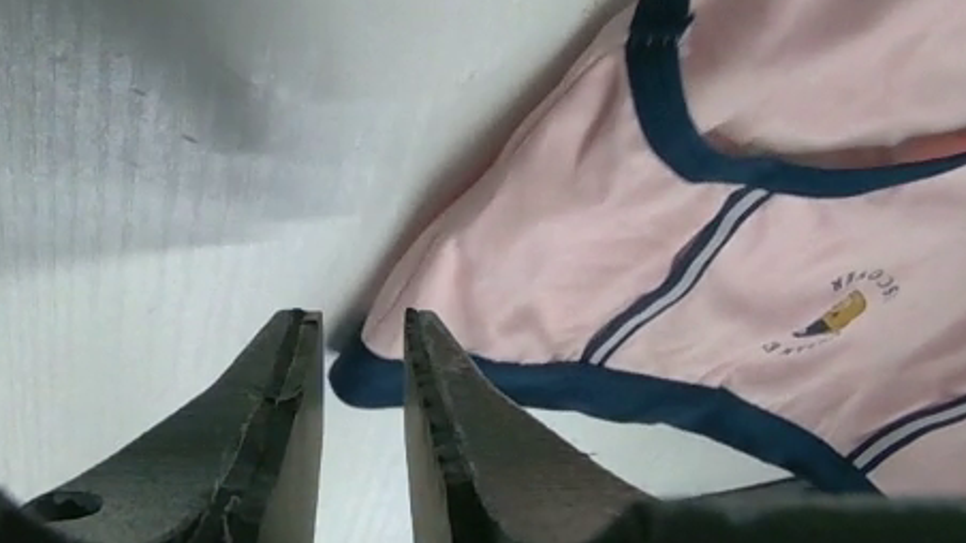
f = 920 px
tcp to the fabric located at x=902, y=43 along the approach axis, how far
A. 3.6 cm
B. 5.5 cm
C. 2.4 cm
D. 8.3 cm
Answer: B
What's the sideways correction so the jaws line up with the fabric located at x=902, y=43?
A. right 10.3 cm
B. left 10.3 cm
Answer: A
